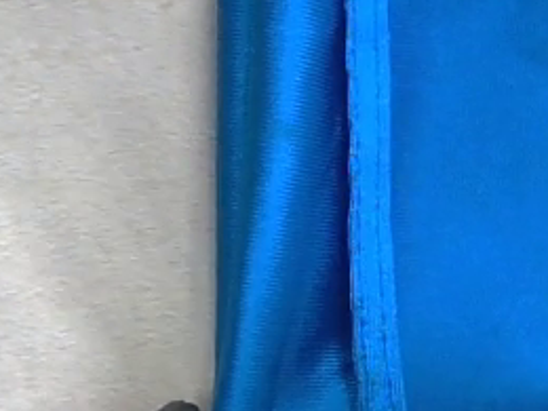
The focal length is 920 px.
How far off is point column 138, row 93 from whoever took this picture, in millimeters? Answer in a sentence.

The camera is separated from point column 138, row 93 by 153 mm.

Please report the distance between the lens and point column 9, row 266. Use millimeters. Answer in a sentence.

Point column 9, row 266 has a depth from the camera of 153 mm.

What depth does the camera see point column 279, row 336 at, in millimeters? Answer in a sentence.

In this image, the depth of point column 279, row 336 is roughly 146 mm.

